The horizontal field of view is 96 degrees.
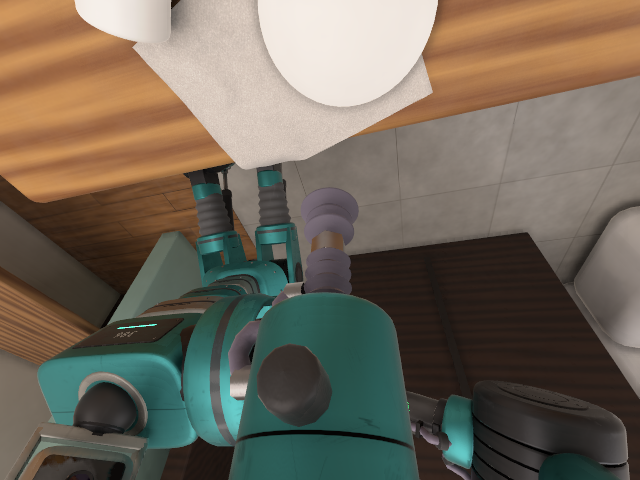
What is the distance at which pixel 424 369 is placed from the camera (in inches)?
46.99

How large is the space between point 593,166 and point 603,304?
74.7 cm

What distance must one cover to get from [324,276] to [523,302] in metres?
1.524

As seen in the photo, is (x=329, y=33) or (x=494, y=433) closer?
(x=494, y=433)

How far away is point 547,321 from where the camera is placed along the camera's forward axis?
1.207 metres

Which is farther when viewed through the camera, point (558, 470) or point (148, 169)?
point (148, 169)

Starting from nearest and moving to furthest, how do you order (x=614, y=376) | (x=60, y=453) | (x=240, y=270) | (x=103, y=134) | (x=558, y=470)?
(x=558, y=470) → (x=60, y=453) → (x=103, y=134) → (x=240, y=270) → (x=614, y=376)

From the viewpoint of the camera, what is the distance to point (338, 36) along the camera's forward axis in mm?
302

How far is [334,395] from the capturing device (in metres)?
0.055

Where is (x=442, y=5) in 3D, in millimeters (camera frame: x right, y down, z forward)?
(124, -237, 291)

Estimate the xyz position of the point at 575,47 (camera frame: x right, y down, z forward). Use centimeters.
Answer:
(27.7, -20.8, 31.2)

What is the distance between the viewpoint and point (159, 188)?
142.8 cm

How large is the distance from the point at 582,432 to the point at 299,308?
8.88 inches

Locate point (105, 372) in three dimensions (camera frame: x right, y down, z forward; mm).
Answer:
(-272, 168, 366)

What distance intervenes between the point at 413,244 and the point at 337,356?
167.5cm

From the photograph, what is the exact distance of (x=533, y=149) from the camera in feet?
3.981

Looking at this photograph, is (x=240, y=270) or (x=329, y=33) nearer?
(x=329, y=33)

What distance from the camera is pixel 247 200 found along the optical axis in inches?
57.86

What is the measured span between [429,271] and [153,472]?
1.553 m

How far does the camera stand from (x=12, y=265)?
1539 mm

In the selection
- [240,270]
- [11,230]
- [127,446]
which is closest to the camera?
[127,446]

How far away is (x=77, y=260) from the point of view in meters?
1.868

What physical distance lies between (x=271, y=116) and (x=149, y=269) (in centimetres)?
137.5
